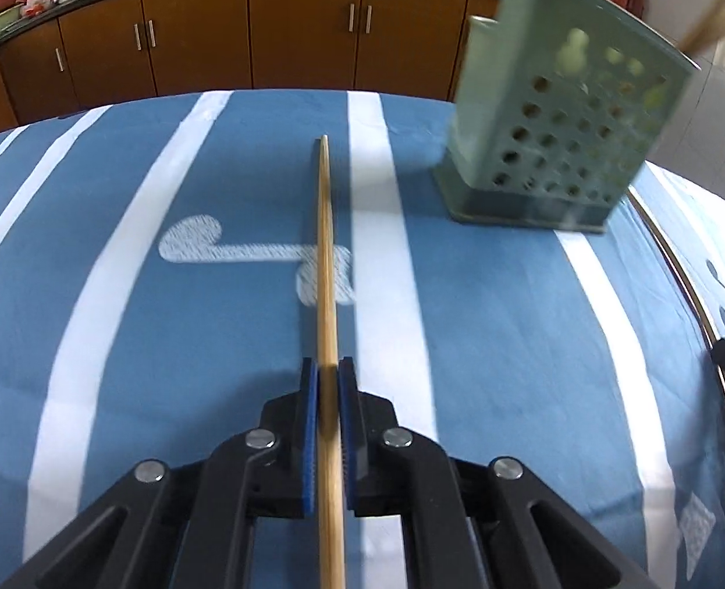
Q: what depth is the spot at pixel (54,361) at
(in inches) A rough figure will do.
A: 4 in
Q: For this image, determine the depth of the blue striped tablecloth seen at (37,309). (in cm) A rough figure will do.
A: 12 cm
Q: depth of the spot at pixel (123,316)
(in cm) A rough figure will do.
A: 13 cm
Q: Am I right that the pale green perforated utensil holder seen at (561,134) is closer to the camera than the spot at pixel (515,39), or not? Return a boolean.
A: false
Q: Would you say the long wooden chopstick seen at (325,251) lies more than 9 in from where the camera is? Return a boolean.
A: false
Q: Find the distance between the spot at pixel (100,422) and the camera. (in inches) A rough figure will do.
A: 4 in
